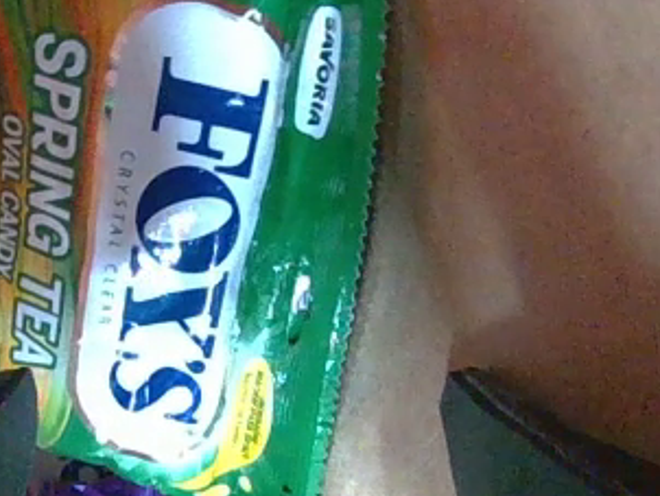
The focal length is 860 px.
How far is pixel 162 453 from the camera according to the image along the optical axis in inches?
7.04

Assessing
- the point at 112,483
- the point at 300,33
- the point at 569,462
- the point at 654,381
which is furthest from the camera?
the point at 112,483

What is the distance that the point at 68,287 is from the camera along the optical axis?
172mm

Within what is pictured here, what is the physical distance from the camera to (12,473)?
130 millimetres

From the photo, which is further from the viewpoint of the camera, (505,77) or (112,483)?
(112,483)

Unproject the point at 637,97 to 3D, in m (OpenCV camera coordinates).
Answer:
(0.044, -0.022, 0.129)

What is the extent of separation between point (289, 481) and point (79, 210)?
7.0 cm

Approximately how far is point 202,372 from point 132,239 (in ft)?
0.10

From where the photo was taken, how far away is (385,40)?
162 mm

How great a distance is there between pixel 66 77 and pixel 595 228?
99 millimetres

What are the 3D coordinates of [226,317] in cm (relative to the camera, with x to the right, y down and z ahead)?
(-2.1, 1.4, 16.8)

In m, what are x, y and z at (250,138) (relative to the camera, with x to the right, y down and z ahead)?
(-0.015, -0.020, 0.157)

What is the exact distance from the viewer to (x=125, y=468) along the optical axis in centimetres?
18.7

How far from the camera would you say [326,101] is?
0.501ft

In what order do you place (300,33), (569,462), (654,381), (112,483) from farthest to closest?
(112,483), (300,33), (654,381), (569,462)

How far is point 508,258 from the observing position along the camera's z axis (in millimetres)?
145

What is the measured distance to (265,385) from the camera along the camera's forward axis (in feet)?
0.56

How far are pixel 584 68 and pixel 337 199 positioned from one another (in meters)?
0.05

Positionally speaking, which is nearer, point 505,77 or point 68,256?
point 505,77

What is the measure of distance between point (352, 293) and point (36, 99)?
7.3 cm

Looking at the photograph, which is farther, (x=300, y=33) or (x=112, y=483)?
(x=112, y=483)

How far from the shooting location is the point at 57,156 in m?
0.17

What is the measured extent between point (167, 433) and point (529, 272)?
0.08m
